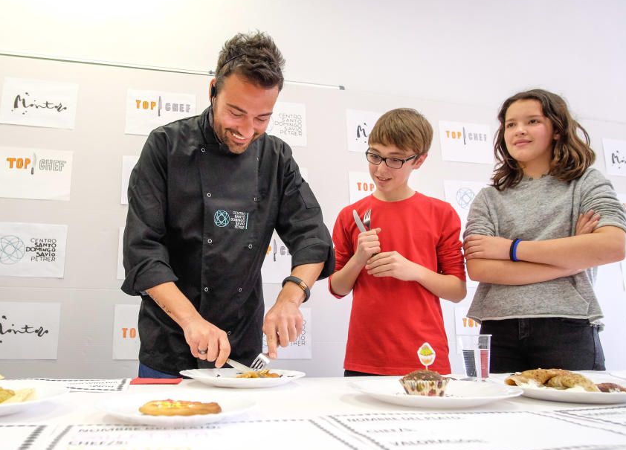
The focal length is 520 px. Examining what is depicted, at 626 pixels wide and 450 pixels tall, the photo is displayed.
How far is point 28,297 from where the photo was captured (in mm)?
2122

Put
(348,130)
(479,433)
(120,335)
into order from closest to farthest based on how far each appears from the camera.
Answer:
(479,433) → (120,335) → (348,130)

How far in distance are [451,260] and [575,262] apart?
40 centimetres

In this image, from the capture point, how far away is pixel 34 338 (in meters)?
2.10

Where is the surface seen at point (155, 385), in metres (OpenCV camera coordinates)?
(-0.32, 0.33, 1.07)

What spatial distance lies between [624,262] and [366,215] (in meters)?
2.02

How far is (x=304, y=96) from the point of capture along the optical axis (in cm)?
263

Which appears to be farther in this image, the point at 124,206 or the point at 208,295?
the point at 124,206

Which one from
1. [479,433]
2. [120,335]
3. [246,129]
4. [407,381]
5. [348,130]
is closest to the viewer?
[479,433]

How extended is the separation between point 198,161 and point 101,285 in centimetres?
98

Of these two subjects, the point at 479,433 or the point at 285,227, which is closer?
the point at 479,433

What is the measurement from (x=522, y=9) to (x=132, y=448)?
3429 mm

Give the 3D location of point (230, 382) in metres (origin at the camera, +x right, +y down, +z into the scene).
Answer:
(-0.16, 0.31, 1.03)

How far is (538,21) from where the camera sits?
3.22m

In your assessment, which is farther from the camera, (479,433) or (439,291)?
(439,291)

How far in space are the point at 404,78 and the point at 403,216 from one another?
1.37 meters

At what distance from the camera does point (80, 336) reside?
2.15 metres

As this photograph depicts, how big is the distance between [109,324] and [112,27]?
4.54 ft

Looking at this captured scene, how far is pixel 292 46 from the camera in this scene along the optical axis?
8.96 ft

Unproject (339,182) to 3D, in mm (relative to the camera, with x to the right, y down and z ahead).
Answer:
(132, -212, 2601)

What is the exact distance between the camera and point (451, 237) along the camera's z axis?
1.79 m

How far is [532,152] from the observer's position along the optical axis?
169 cm

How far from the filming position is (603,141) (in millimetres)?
3109
